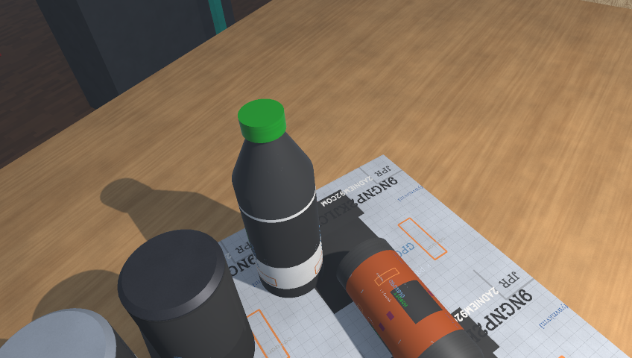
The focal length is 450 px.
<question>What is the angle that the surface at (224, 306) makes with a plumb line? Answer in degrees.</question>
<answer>0</answer>
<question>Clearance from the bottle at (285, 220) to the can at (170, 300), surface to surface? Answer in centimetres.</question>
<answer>3</answer>
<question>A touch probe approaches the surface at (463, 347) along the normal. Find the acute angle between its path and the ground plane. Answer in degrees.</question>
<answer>72</answer>
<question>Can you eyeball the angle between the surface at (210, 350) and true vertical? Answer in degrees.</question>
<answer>0</answer>
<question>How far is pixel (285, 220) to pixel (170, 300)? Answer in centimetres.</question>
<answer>10</answer>
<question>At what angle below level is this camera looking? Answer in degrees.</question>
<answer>45</answer>
